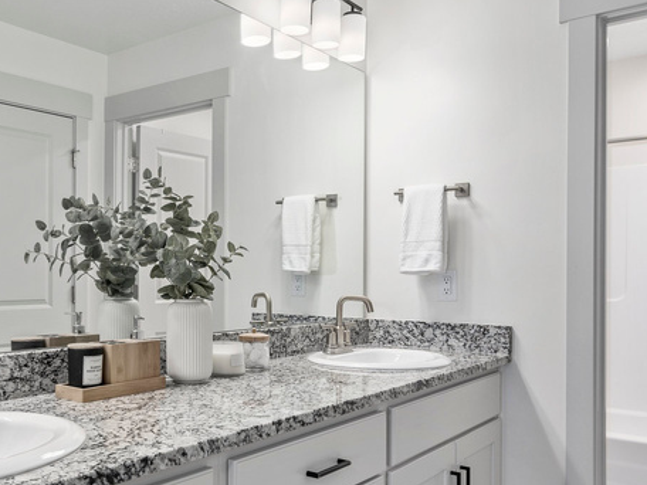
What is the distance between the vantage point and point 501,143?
2.54 metres

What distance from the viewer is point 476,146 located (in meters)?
2.58

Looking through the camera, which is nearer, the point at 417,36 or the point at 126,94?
the point at 126,94

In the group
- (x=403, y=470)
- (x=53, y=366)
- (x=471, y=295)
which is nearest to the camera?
(x=53, y=366)

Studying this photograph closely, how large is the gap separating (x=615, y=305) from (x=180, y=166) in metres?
2.88

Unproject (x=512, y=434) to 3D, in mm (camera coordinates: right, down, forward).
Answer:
(629, 665, 2481)

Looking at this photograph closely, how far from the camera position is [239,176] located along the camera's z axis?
7.07 ft

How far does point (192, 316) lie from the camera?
1672 millimetres

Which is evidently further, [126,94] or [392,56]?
[392,56]

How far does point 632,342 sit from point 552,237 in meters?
1.77

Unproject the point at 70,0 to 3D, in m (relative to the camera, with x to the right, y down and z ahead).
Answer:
(-0.61, -0.58, 1.58)

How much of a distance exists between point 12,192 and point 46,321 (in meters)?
0.30

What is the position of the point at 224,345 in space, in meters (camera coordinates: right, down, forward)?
(-0.28, 0.29, 1.89)

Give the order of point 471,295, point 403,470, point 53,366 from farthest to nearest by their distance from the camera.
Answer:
point 471,295 > point 403,470 > point 53,366

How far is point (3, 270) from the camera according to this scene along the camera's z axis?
1.40m

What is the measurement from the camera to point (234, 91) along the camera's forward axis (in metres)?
2.13

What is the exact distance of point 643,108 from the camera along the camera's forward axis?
3950 mm

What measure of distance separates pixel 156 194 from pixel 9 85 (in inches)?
19.3

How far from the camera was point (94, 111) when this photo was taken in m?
1.60

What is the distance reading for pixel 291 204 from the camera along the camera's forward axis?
239cm

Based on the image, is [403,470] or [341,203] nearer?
[403,470]

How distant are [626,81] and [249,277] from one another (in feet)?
8.89

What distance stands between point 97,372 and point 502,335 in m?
1.52
